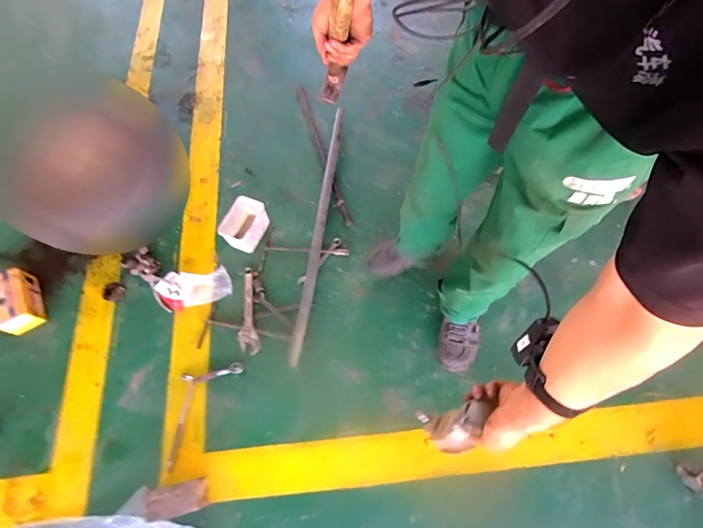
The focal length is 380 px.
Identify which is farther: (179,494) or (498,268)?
(179,494)

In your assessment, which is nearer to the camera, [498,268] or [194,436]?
[498,268]

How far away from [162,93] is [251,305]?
1090 mm

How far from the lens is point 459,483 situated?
97.8cm

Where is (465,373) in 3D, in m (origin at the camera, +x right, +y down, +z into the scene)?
(0.321, 0.306, 1.079)

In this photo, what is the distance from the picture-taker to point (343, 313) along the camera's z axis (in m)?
1.172

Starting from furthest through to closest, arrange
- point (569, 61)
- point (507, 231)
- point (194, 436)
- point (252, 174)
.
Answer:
point (252, 174), point (194, 436), point (507, 231), point (569, 61)

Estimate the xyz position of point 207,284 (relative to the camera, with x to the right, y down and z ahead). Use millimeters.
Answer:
(-451, 65, 1203)

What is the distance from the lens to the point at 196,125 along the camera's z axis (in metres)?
1.525

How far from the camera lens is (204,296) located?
1.194 meters

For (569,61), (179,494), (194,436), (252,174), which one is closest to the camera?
(569,61)

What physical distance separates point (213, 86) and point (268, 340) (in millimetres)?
1132

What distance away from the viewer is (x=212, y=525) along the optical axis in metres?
0.963

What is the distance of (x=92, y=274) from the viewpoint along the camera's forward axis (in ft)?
4.205

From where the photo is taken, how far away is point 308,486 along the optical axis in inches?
39.18

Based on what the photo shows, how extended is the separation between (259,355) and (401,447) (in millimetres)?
467

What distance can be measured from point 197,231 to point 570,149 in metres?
1.178

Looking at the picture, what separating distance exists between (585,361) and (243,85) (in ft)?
5.507

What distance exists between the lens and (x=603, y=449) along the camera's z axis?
0.969 m

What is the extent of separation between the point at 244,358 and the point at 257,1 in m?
1.747

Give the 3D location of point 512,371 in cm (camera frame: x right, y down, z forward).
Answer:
(43.6, 29.3, 104.5)

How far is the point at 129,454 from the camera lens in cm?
105.6

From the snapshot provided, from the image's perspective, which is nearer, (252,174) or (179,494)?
(179,494)
